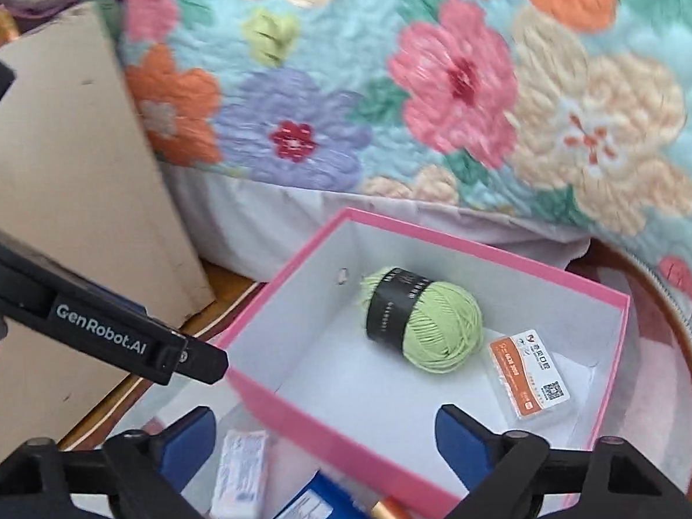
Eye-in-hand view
Hit the white packet at (240, 479) from its right side, as seen in the image: would it move toward the picture's middle? No
For the longest reach from an image edge to the white packet at (240, 479), should the arm enter from the right or left edge? Right
Suppose the green yarn ball is pushed on its right side, camera view. Does it slide toward the blue packet at (319, 514)? Yes
Once the image is turned upside down by a half-turn rotation, is the green yarn ball on the right or left of the blue packet at (319, 514)? Left
